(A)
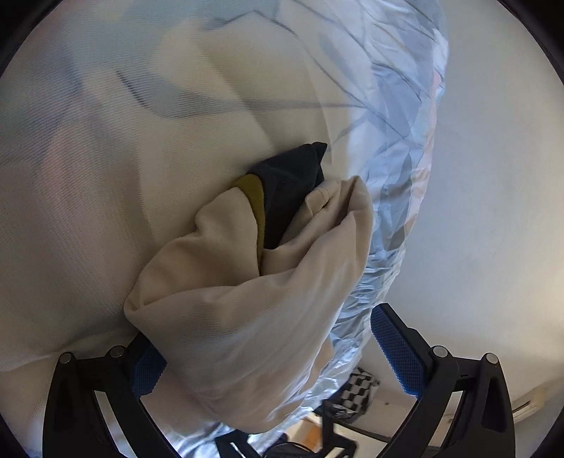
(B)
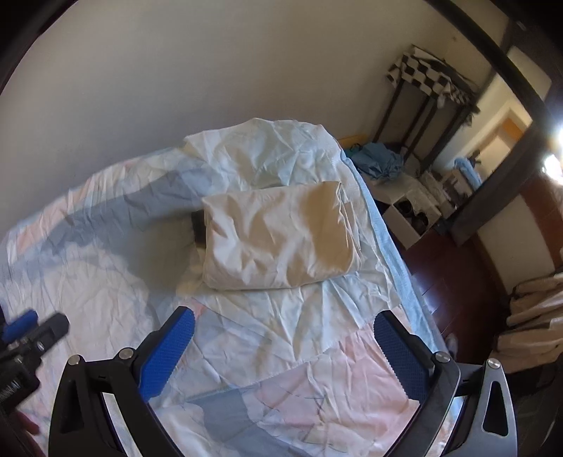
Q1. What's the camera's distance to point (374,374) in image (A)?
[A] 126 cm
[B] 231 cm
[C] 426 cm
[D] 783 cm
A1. A

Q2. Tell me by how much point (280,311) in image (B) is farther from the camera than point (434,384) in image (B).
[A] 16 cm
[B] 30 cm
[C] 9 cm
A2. B

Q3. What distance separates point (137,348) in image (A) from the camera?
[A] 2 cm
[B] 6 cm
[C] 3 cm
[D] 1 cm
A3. B

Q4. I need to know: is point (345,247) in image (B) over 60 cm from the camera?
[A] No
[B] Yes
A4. A

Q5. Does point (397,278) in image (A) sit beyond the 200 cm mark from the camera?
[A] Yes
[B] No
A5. B

